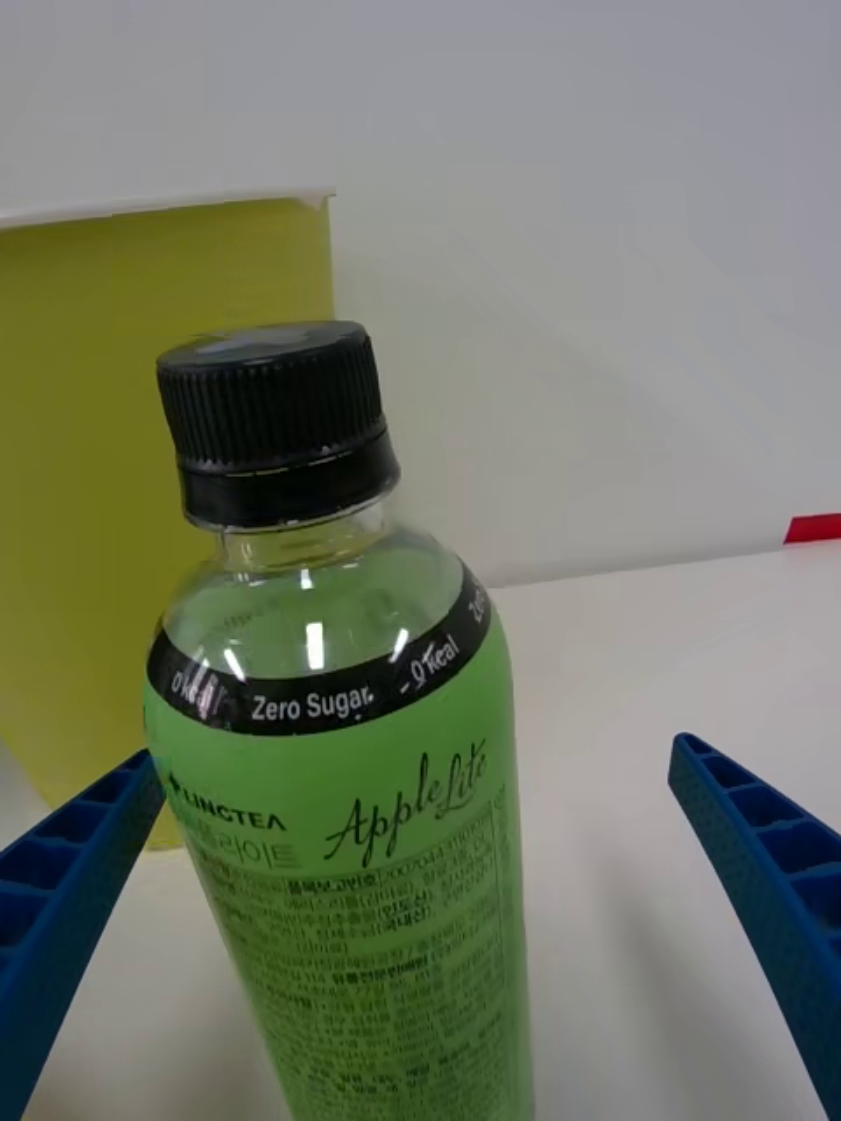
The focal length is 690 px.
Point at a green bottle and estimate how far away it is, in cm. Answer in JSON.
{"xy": [360, 789], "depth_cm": 9.2}
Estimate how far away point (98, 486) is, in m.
0.20
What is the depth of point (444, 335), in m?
0.36
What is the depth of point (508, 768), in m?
0.11
